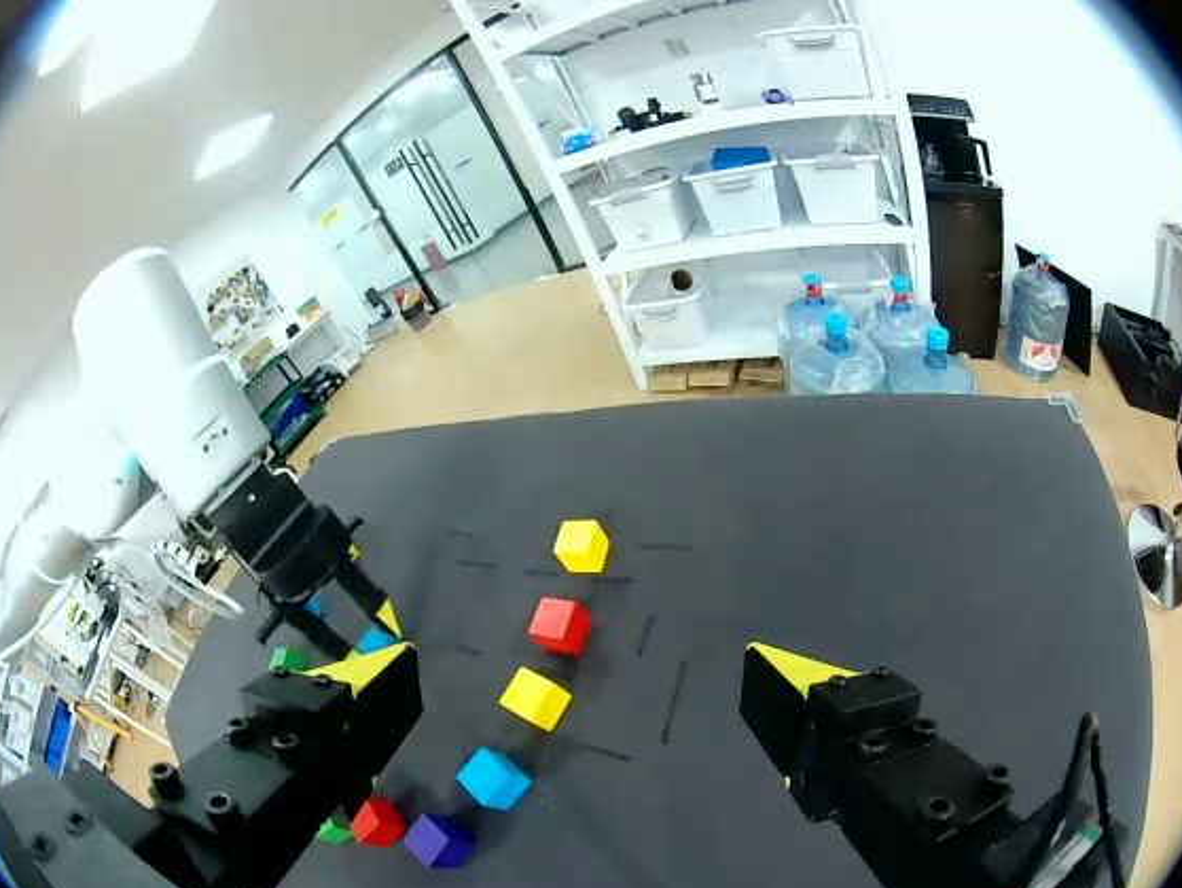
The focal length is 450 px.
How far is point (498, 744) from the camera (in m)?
0.279
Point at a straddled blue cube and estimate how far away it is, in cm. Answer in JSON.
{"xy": [490, 774], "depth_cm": 23.6}
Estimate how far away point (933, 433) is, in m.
0.307
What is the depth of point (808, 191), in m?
1.005
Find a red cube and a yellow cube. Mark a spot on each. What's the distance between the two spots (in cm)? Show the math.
Red cube: at (562, 624), depth: about 29.7 cm
Yellow cube: at (532, 698), depth: about 26.6 cm
Difference across the image: about 4.6 cm
Depth difference = 29.7 - 26.6 = 3.1 cm
Total distance = sqrt(difference across the image^2 + depth difference^2) = sqrt(4.6^2 + 3.1^2) = 5.5 cm
